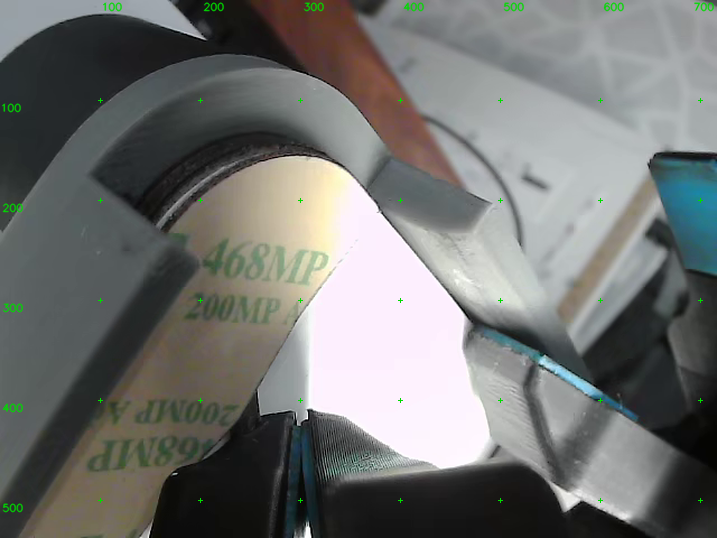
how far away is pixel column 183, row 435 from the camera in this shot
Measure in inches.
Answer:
4.3 inches
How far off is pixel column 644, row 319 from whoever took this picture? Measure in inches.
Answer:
78.8 inches
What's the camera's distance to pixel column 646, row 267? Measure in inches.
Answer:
79.4 inches
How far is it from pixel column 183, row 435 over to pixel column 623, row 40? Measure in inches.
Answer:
86.5 inches
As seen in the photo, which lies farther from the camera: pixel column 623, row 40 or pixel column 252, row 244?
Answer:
Pixel column 623, row 40
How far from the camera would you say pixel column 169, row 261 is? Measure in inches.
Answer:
2.9 inches
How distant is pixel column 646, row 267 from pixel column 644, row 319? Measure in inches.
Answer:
5.7 inches
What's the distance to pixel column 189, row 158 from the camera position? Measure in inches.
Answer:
3.8 inches
